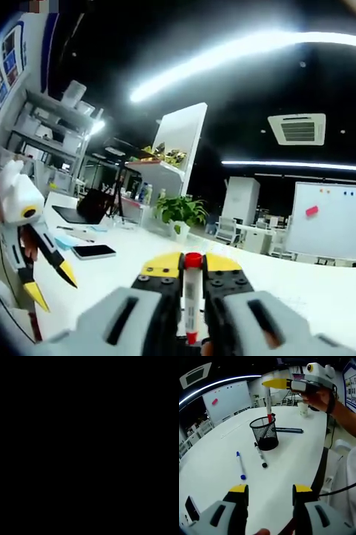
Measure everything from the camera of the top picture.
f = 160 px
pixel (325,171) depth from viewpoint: 3.14 m.
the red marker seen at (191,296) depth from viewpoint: 0.11 m.
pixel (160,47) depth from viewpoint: 1.76 m.
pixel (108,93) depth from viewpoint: 3.06 m.
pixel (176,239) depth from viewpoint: 1.01 m.
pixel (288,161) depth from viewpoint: 3.34 m.
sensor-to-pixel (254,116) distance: 2.51 m.
